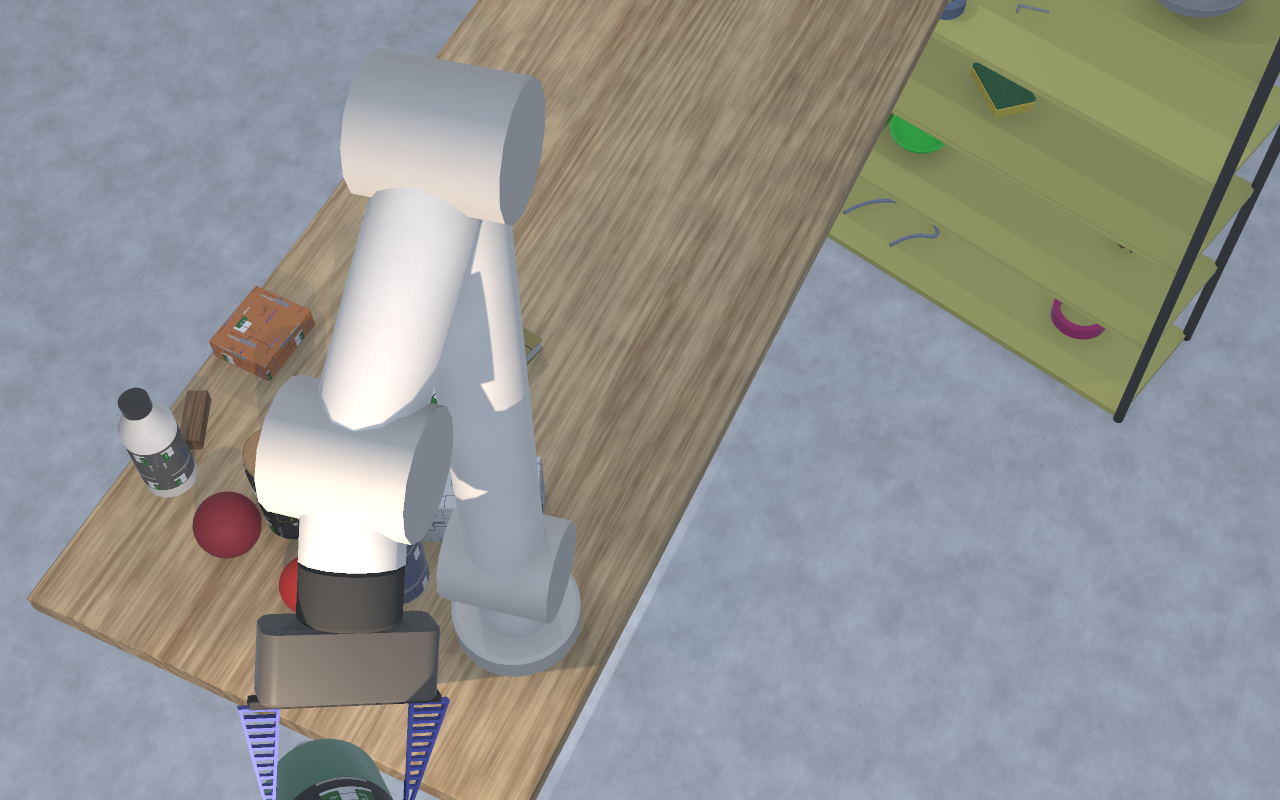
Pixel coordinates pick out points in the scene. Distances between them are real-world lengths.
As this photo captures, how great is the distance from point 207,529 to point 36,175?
1702mm

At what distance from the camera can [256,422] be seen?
1.661 metres

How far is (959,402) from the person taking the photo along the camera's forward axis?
8.683ft

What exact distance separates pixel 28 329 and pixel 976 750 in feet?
5.788

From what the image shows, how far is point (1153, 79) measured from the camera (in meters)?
2.254

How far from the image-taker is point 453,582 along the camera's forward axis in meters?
1.392

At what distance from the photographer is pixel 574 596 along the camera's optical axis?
1.504 m

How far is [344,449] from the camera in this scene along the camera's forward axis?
39.47 inches

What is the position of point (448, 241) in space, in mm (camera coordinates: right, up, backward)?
(-120, 100, -980)

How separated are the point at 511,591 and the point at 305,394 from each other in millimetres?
411

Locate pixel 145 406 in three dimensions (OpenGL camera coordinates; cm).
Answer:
(-47.7, -0.6, -150.6)

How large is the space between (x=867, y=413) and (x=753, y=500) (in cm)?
26.0

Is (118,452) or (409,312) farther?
(118,452)

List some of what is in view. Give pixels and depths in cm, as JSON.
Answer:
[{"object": "bottle", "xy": [155, 444], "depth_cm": 153.3}, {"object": "block", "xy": [195, 418], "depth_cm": 164.4}]

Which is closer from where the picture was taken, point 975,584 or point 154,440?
point 154,440

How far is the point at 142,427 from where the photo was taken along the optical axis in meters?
1.520

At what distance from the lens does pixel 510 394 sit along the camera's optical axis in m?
1.173

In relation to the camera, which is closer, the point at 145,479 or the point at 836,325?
the point at 145,479
